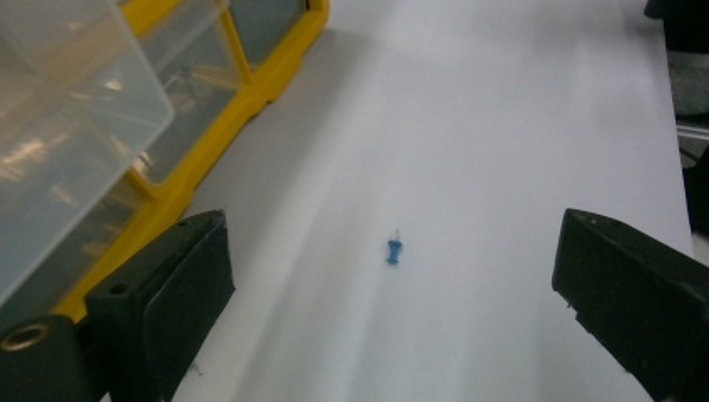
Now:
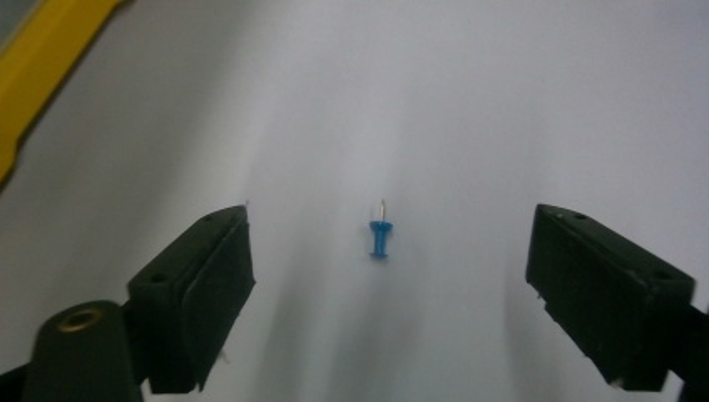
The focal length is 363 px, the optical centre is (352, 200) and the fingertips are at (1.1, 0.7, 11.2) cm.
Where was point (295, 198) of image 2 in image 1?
[341, 228]
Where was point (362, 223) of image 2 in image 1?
[383, 242]
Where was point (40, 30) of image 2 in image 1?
[217, 130]
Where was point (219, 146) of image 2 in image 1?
[299, 198]
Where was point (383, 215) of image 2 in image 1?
[397, 236]
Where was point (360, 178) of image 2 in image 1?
[384, 215]
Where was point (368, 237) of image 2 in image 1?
[386, 252]
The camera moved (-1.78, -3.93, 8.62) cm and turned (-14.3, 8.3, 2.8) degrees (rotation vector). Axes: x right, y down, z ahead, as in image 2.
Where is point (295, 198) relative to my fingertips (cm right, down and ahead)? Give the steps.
Match in image 1: (341, 228)
Lens distortion: small
Without the rotation = (341, 228) rotated by (14.3, -8.3, -2.8) degrees = (286, 138)
Disparity in y = 138 - 198 = -60 px
Pixels from centre = 138 - 200 = -62 px
Depth = (focal length · move down - pixels from centre · move ahead) / disparity = (363 · (-3.93) - (-62) · 8.62) / (-60) = (-1426.59 - (-534.44)) / (-60) = -892.15 / (-60) = 14.9 cm
Right of the camera = (x - centre x) · depth / focal length = (295 - 352) · 14.9 / 363 = -2.3 cm
Down from the camera = (y - centre y) · depth / focal length = (198 - 200) · 14.9 / 363 = -0.1 cm
From the fingertips = (right, down, depth) - fingertips = (-2.3, -0.1, 14.9) - (1.1, 0.7, 11.2) = (-3.4, -0.8, 3.7) cm
Between the fingers? no
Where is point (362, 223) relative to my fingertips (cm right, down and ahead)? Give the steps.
Match in image 1: (383, 242)
Lens distortion: small
Without the rotation = (383, 242) rotated by (14.3, -8.3, -2.8) degrees = (330, 151)
Disparity in y = 151 - 223 = -72 px
Pixels from centre = 151 - 200 = -49 px
Depth = (focal length · move down - pixels from centre · move ahead) / disparity = (363 · (-3.93) - (-49) · 8.62) / (-72) = (-1426.59 - (-422.38)) / (-72) = -1004.21 / (-72) = 13.9 cm
Right of the camera = (x - centre x) · depth / focal length = (362 - 352) · 13.9 / 363 = 0.4 cm
Down from the camera = (y - centre y) · depth / focal length = (223 - 200) · 13.9 / 363 = 0.9 cm
From the fingertips = (right, down, depth) - fingertips = (0.4, 0.9, 13.9) - (1.1, 0.7, 11.2) = (-0.7, 0.2, 2.7) cm
Between the fingers? no
